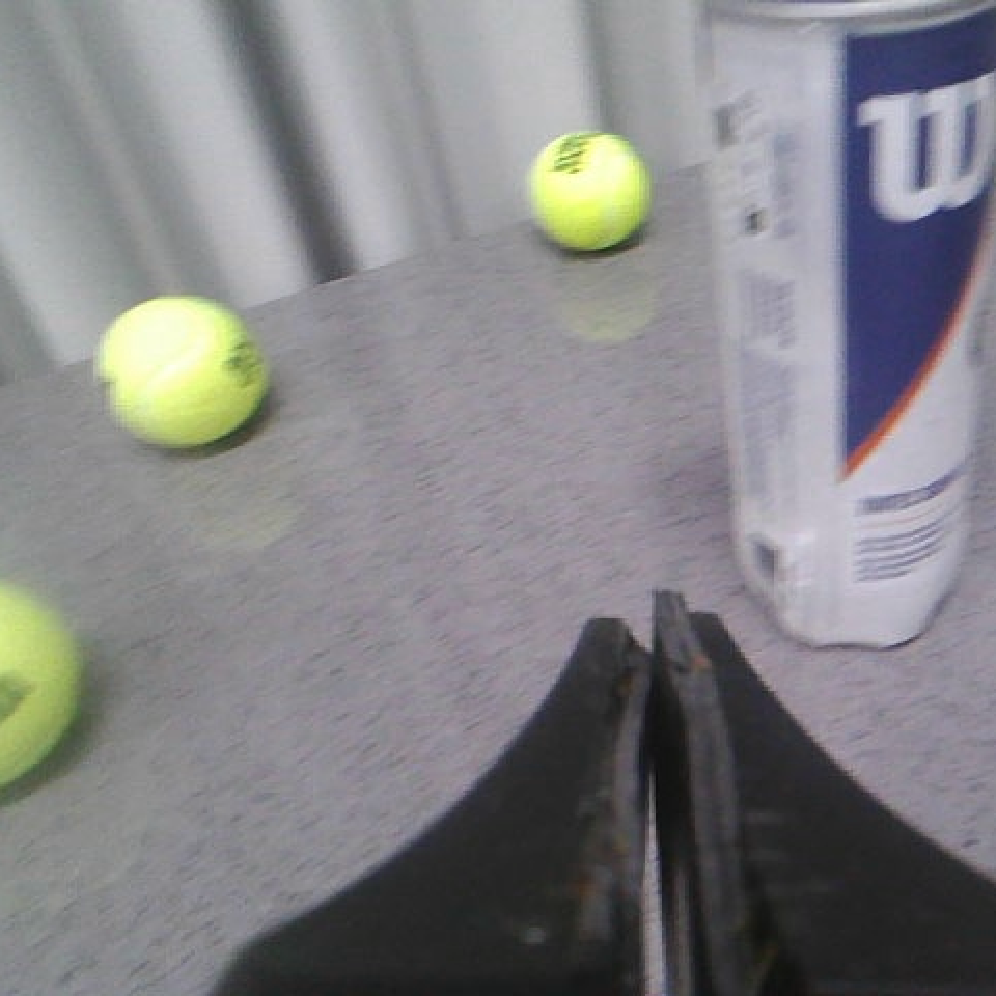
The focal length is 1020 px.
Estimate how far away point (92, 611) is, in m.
0.378
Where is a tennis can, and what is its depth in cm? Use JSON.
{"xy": [855, 108], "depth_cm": 21.3}
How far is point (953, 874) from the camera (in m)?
0.063
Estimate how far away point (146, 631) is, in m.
0.368
